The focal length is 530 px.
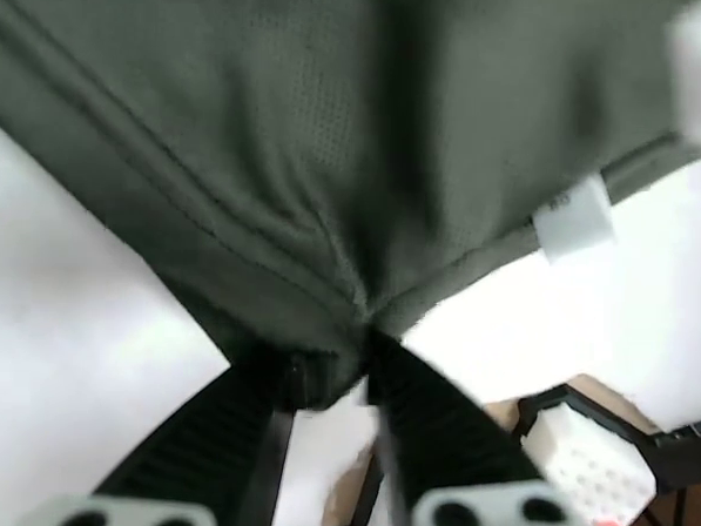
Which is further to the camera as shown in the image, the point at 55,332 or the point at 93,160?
the point at 55,332

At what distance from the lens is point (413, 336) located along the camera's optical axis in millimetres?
155

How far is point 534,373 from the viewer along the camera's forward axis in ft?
0.560

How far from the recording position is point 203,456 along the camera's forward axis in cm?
8.8

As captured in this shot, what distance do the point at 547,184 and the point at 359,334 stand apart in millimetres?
57

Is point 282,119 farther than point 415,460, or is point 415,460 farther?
point 282,119

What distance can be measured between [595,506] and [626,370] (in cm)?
5.6

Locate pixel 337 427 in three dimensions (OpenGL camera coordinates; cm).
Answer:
(-0.4, -5.5, -17.6)

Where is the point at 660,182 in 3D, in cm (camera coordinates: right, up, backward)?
(7.8, 2.0, -13.4)

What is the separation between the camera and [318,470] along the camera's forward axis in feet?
0.618

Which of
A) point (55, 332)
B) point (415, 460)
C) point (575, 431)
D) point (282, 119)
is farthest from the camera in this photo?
point (575, 431)

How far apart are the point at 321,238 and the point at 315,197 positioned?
1.0 cm

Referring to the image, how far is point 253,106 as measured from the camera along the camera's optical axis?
0.353 ft

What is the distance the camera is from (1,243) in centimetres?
12.2

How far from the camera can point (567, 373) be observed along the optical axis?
0.173 m

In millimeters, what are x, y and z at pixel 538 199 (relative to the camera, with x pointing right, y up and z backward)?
(44, 15, -125)

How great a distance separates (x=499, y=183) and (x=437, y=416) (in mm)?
55

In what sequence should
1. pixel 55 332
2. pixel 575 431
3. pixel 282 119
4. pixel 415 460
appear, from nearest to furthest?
pixel 415 460, pixel 282 119, pixel 55 332, pixel 575 431

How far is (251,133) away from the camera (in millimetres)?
110

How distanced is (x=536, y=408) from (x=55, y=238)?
0.152m

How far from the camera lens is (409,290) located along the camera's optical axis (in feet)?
0.432

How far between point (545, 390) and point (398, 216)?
9.2 cm
